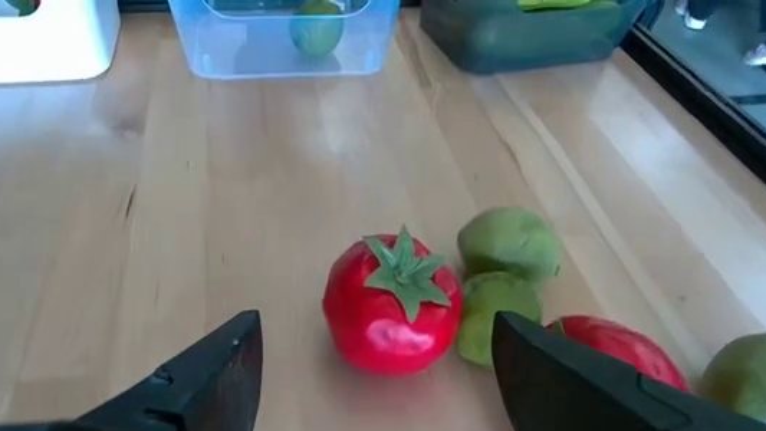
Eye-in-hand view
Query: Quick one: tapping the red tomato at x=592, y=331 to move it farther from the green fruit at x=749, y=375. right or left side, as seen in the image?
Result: right
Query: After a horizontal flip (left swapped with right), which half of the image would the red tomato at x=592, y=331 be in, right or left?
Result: left
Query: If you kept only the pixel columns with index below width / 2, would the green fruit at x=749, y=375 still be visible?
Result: no
